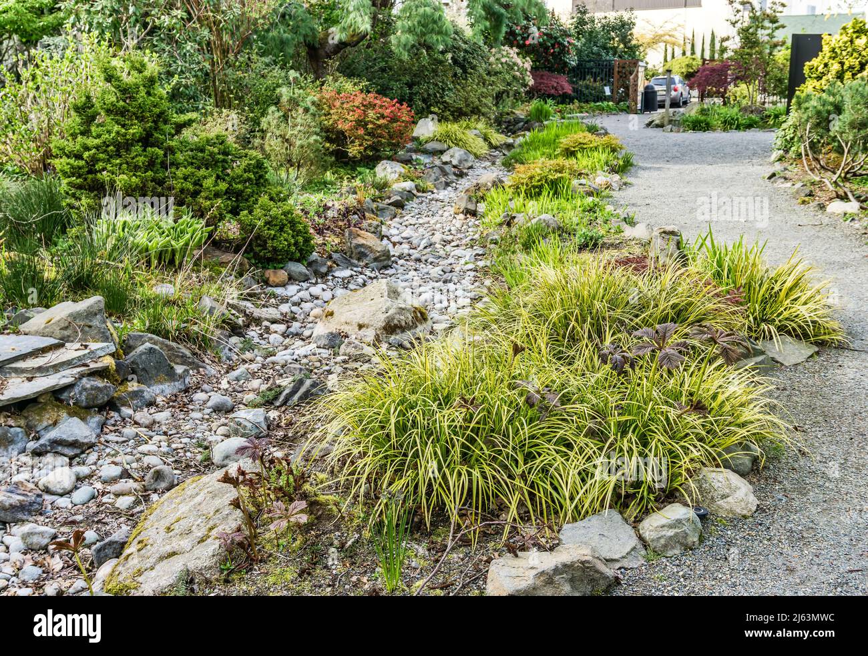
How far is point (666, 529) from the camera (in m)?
2.775
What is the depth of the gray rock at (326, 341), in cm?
505.1
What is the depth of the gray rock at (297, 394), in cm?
419.9
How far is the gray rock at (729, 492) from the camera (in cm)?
300.8
